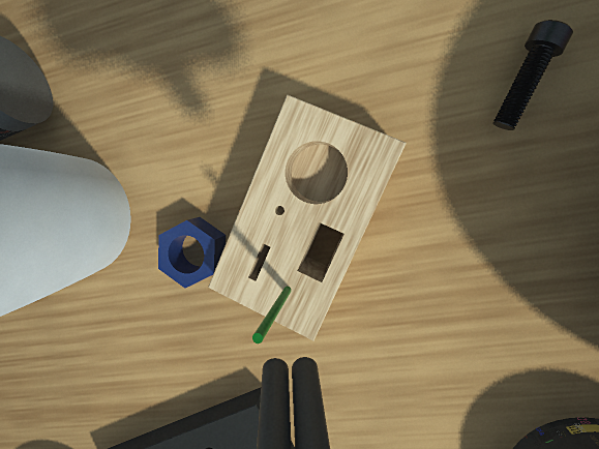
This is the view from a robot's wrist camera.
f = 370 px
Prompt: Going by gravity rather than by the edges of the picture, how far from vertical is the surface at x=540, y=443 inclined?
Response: 4°

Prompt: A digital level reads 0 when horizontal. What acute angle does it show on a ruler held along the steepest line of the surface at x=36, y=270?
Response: 88°

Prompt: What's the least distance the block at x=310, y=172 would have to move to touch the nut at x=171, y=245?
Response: 0.4 cm

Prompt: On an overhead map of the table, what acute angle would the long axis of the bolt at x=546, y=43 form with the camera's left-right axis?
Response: 66°

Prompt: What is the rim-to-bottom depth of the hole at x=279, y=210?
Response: 0.7 cm

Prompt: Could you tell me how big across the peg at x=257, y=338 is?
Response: 0.4 cm

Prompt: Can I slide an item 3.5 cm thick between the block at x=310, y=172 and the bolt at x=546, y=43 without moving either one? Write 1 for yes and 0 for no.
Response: 1

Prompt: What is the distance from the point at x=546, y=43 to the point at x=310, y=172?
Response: 14.0 cm

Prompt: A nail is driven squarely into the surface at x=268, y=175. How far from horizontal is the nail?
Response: 90°

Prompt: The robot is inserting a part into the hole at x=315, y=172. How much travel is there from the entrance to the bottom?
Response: 2.1 cm

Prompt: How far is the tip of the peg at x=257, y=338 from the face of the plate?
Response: 6.3 cm

